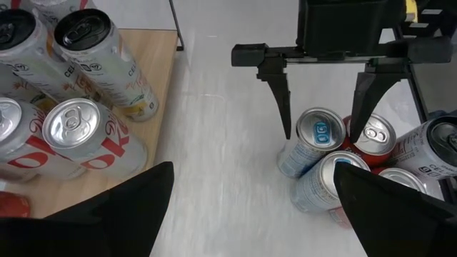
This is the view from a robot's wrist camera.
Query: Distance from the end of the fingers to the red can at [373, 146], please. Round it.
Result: 0.20 metres in a straight line.
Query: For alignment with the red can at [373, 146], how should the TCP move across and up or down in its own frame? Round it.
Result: It's 0.14 metres right and 0.05 metres down in the gripper's frame.
